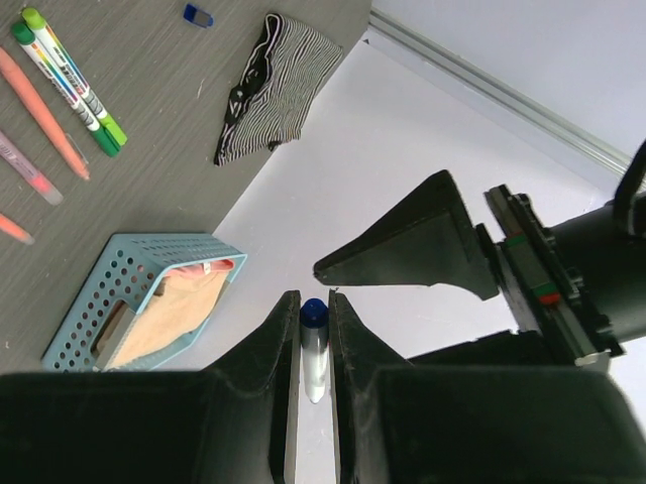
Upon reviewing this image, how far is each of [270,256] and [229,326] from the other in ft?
0.50

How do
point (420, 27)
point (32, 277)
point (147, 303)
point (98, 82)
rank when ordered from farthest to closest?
point (420, 27) > point (147, 303) > point (32, 277) > point (98, 82)

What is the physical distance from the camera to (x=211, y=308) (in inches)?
27.94

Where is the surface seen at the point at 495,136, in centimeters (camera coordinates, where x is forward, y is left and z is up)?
(83.6, -37.6, 23.4)

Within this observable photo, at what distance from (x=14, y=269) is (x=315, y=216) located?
52.1 cm

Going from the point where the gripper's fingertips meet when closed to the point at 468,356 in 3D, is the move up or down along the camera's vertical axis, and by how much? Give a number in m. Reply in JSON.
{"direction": "down", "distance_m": 0.021}

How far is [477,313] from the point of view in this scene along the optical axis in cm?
76.9

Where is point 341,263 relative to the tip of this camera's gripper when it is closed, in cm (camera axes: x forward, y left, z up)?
(4.0, -1.4, 1.0)

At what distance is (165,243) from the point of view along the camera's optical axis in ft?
1.70

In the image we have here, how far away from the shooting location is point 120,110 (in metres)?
0.36

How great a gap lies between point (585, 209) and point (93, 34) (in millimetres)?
900

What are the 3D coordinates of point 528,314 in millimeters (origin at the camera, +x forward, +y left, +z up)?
(145, -78, -25)

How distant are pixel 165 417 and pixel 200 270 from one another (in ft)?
1.75

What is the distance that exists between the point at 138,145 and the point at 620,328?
42.0 cm

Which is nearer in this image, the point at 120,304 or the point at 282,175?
the point at 120,304

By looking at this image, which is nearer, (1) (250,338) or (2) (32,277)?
(1) (250,338)

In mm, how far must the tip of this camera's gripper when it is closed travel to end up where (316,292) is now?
622

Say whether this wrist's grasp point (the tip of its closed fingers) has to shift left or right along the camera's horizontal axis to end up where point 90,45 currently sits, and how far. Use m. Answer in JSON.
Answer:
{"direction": "left", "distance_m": 0.167}

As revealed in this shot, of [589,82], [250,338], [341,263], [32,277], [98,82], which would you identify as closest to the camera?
[250,338]

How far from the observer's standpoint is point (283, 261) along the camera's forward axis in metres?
0.78

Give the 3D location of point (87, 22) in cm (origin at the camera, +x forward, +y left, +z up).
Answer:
(28.0, 16.4, 16.0)

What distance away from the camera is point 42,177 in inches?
12.27

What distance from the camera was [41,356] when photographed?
476 mm

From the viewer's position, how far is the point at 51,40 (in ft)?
0.84

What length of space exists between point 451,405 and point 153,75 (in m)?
0.41

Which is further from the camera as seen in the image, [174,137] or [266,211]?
[266,211]

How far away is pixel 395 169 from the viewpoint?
32.10 inches
